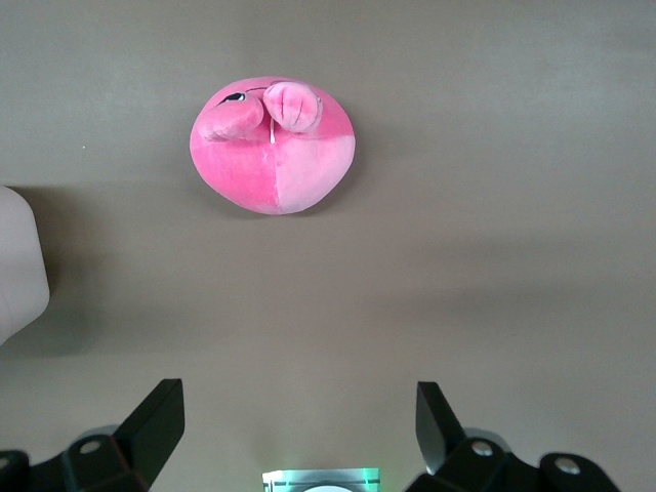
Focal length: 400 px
Prompt: If we only count the gripper's forward direction, how far is the toy seen at (272, 142) from the fingertips (cm)?
Response: 24.2

Prompt: How much higher or lower than the tool line is the toy seen at (272, 142), as seen by the wrist camera (cm)?
Response: up by 13.5

Prompt: side-to-side offset of the toy seen at (272, 142) from fingertips
Measure in cm.
Response: left by 4.4

